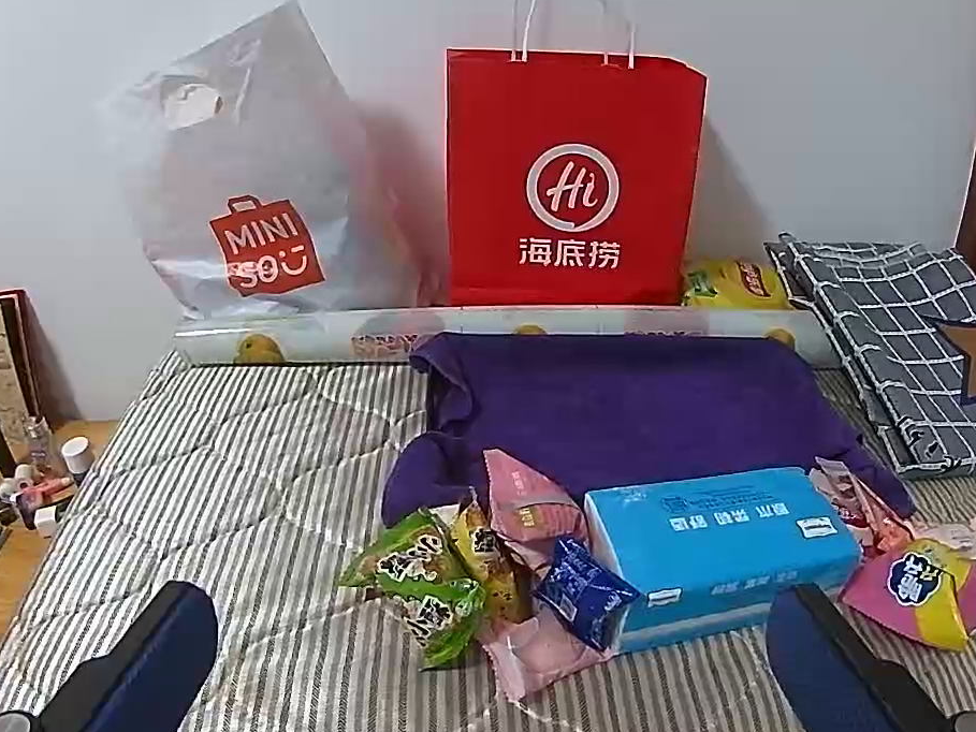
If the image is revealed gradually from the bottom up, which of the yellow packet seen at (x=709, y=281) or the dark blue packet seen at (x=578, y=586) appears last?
The yellow packet.
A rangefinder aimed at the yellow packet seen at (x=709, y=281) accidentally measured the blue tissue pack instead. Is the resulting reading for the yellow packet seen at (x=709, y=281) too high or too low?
Too low.
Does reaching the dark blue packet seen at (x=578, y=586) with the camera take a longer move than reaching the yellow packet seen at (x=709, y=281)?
No.
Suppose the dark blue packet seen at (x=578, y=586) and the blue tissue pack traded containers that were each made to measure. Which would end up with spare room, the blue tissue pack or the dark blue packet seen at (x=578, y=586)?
The dark blue packet.
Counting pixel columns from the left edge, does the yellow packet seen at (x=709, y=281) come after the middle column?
Yes.
